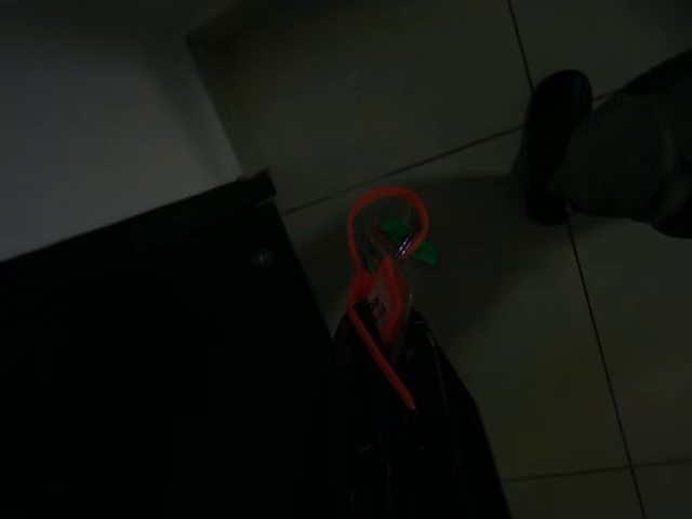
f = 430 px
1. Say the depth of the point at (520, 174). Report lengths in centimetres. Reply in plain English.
From where the picture was taken, the point at (520, 174) is about 58.6 cm away.
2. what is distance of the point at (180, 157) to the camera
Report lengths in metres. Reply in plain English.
From the lens, the point at (180, 157) is about 0.551 m away.
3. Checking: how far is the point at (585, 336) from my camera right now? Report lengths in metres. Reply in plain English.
The point at (585, 336) appears at a camera distance of 0.635 m.
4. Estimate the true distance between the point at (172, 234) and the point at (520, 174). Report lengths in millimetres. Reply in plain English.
Going straight from the point at (172, 234) to the point at (520, 174) covers 453 mm.
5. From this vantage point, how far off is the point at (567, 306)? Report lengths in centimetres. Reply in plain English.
The depth of the point at (567, 306) is 62.7 cm.
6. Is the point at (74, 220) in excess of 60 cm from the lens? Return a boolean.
False
